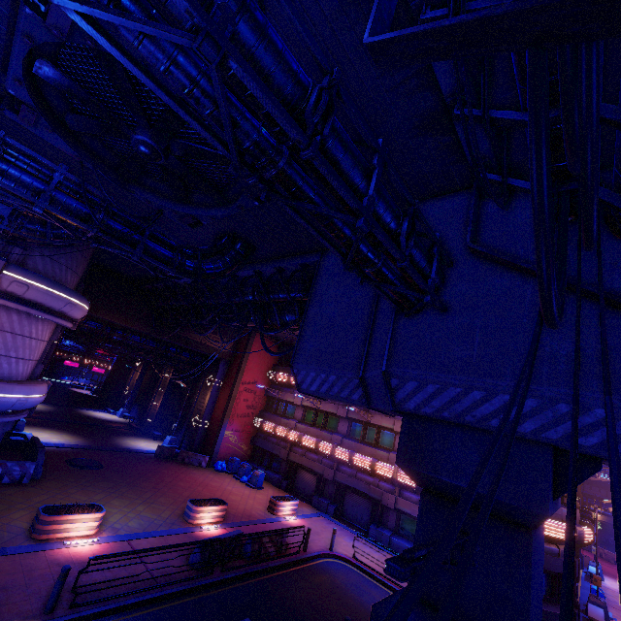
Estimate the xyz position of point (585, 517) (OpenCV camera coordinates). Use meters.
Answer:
(18.24, 13.74, 20.59)

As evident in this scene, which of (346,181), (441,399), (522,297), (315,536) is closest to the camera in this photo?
(346,181)

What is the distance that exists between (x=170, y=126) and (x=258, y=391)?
2724 cm

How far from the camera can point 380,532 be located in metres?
20.0

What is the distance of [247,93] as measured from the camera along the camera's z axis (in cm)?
341

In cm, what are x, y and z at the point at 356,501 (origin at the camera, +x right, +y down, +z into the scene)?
(332, 1374, 2238)

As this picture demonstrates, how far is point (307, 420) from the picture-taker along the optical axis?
27938 millimetres

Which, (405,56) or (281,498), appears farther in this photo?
(281,498)

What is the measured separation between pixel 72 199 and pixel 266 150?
810cm

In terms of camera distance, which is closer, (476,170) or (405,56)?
(405,56)

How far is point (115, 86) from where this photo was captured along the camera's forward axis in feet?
20.1

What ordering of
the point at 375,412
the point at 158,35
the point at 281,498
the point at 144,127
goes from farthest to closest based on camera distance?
the point at 375,412 → the point at 281,498 → the point at 144,127 → the point at 158,35

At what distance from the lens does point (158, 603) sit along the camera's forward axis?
10.2 m

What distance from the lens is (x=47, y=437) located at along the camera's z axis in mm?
23188

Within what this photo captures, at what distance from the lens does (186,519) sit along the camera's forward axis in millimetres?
15750

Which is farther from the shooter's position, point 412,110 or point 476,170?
point 412,110

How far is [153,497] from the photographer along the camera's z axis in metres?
17.7

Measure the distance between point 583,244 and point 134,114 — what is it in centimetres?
838

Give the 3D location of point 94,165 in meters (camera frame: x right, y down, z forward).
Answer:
(-5.83, -3.92, 8.38)

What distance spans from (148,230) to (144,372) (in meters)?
37.0

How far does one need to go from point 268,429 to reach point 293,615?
17824 mm

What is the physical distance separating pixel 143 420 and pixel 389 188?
37840mm

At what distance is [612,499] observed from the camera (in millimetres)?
1702
